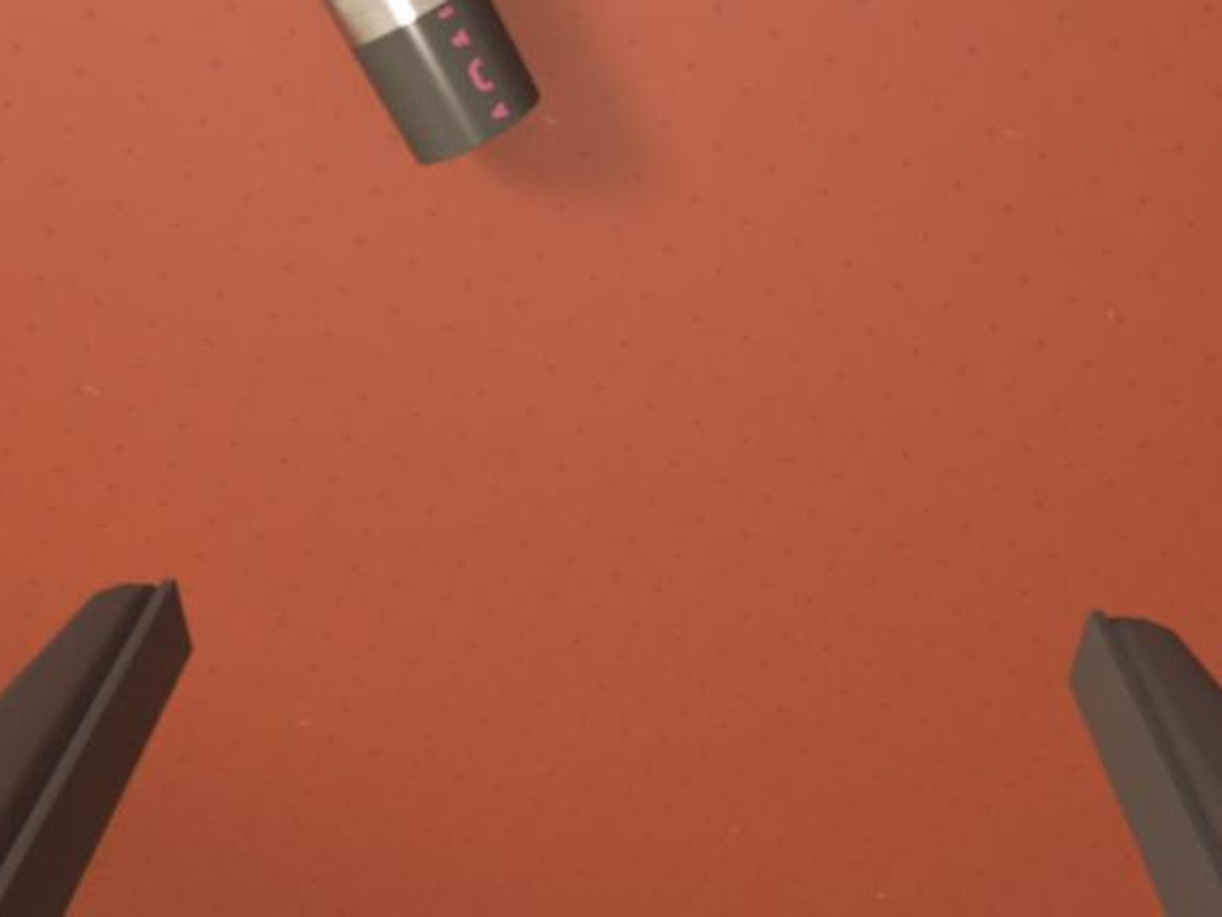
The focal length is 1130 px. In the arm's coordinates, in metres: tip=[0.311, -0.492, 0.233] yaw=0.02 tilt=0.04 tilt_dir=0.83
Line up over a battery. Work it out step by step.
Battery: pixel (411, 13)
Where the gripper would land: (622, 83)
Offset right in the image ≈ -0.036 m
Offset up in the image ≈ 0.018 m
Image right, in the arm's axes = (cos(yaw), sin(yaw)) = (cos(0.02), sin(0.02)) = (1.000, 0.020)
Image up, in the arm's axes = (-sin(yaw), cos(yaw)) = (-0.020, 1.000)
Move = offset right * image right + offset up * image up = -0.036 * (1.000, 0.020) + 0.018 * (-0.020, 1.000) = (-0.036, 0.017) m
Goal = tip + move = (0.311, -0.492) + (-0.036, 0.017) = (0.275, -0.475) m
Distance to move = sqrt((-0.036)^2 + 0.017^2) = 0.040 m
Lined up already (within 0.02 m)? 0.040 >= 0.02, so no
